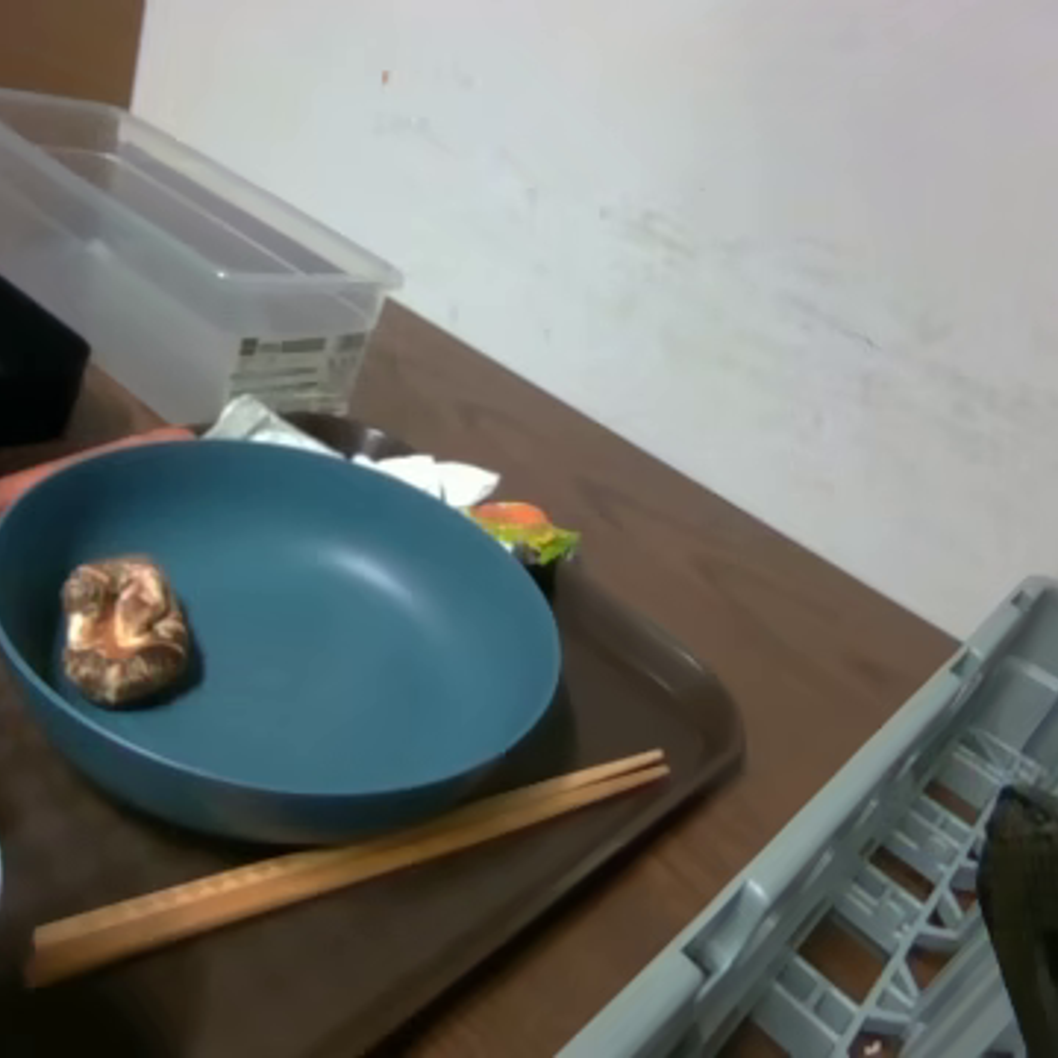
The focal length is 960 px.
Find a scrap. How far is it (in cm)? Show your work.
Location: (124, 624)
Edges: (66, 631), (189, 631)
Apparent size = 189 - 66 = 123 px
Actual size ≈ 4.1 cm
Depth = focal length × actual size / apparent size = 960 × 4.1 / 123 = 32.0 cm
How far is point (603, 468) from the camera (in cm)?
65.1
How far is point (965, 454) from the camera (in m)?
0.570
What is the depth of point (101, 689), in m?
0.317
